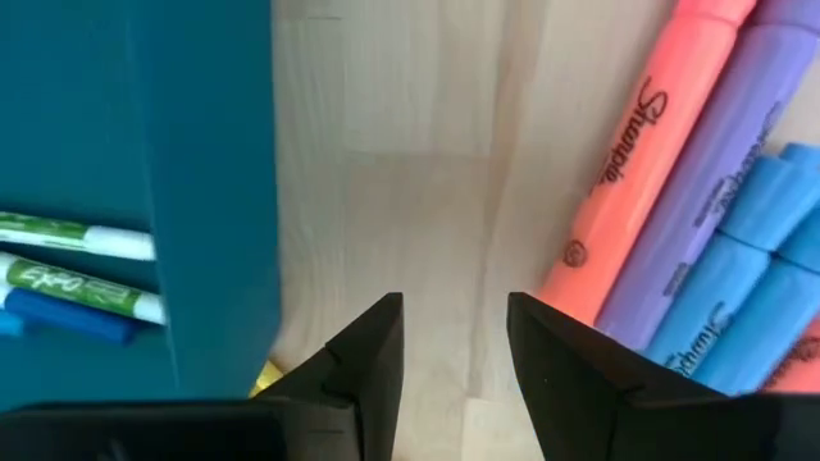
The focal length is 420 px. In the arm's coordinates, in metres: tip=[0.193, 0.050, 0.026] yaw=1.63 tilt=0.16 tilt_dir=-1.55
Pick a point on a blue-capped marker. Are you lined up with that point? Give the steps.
Blue-capped marker: pixel (778, 197)
Where the gripper would land: (460, 251)
Offset right in the picture ≈ 0.089 m
Offset up in the picture ≈ 0.026 m
Picture right, in the arm's axes = (cos(yaw), sin(yaw)) = (cos(1.63), sin(1.63)) = (-0.059, 0.998)
Picture up, in the arm's axes = (-sin(yaw), cos(yaw)) = (-0.998, -0.059)
Move = offset right × picture right + offset up × picture up = 0.089 × (-0.059, 0.998) + 0.026 × (-0.998, -0.059) = (-0.031, 0.087) m
Goal = tip + move = (0.193, 0.050) + (-0.031, 0.087) = (0.162, 0.137) m
Distance to move = √((-0.031)² + 0.087²) = 0.092 m
Lined up (within 0.02 m)? 0.092 ≥ 0.02, so no
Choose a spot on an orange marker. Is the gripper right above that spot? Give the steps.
Orange marker: pixel (696, 42)
Where the gripper would land: (460, 251)
Offset right in the picture ≈ 0.059 m
Offset up in the picture ≈ 0.066 m
Picture right, in the arm's axes = (cos(yaw), sin(yaw)) = (cos(1.63), sin(1.63)) = (-0.059, 0.998)
Picture up, in the arm's axes = (-sin(yaw), cos(yaw)) = (-0.998, -0.059)
Move = offset right × picture right + offset up × picture up = 0.059 × (-0.059, 0.998) + 0.066 × (-0.998, -0.059) = (-0.069, 0.055) m
Goal = tip + move = (0.193, 0.050) + (-0.069, 0.055) = (0.124, 0.105) m
Distance to move = √((-0.069)² + 0.055²) = 0.088 m
Lined up (within 0.02 m)? 0.088 ≥ 0.02, so no
